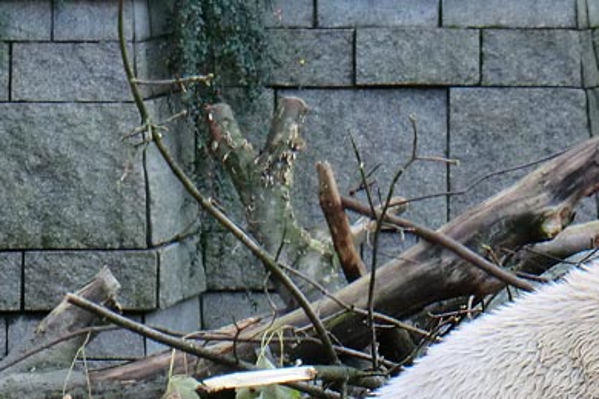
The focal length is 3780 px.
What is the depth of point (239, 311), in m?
18.67
